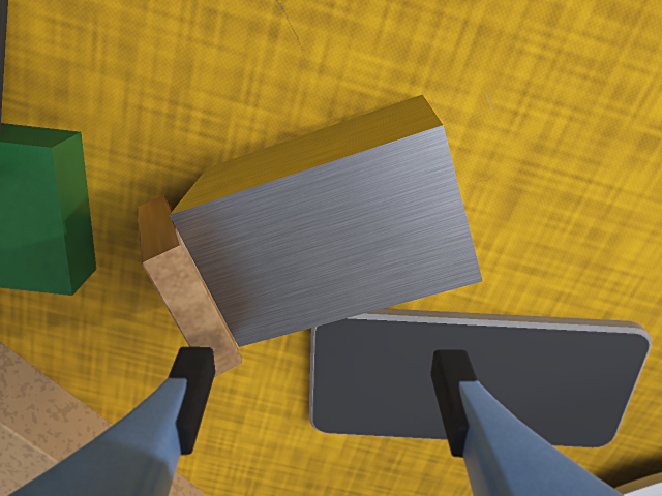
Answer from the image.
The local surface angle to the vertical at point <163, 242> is 0°.
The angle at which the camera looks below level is 63°.
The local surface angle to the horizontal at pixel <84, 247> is 90°.
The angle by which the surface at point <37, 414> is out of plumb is 0°.
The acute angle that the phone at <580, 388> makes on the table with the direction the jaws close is 1°.
